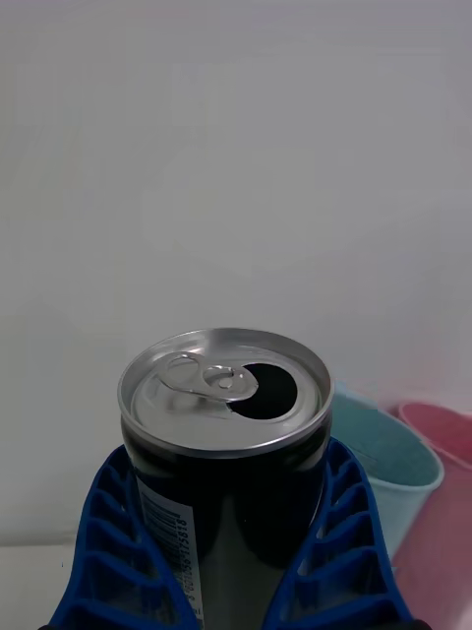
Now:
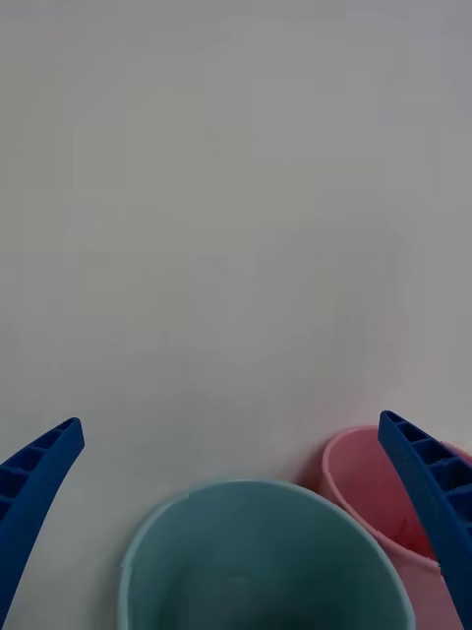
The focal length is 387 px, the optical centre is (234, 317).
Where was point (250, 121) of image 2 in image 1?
[402, 185]
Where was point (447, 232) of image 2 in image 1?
out of view
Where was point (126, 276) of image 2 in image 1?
[319, 250]
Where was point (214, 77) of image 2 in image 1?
[389, 161]
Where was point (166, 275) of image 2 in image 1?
[338, 255]
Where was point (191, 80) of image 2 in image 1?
[377, 161]
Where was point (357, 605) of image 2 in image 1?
[402, 480]
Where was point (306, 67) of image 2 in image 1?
[440, 161]
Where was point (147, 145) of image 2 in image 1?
[349, 188]
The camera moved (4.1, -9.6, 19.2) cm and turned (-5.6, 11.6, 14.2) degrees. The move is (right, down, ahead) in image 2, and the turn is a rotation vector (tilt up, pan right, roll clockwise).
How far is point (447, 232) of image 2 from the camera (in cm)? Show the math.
In image 1: out of view, so can't triangulate
Depth ≈ 36.8 cm
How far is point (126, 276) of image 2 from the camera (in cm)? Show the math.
In image 1: (319, 250)
Lens distortion: small
With the camera's turn undone = (319, 250) rotated by (5.6, -11.6, -14.2) degrees = (217, 203)
Disparity in x = 217 - 126 = 91 px
Pixels from centre = 217 - 234 = -17 px
Depth = (focal length × move right - pixels from centre × move ahead) / disparity = (387 × 4.1 - (-17) × 19.2) / 91 = (1586.7 - (-326.4)) / 91 = 1913.1 / 91 = 21.0 cm
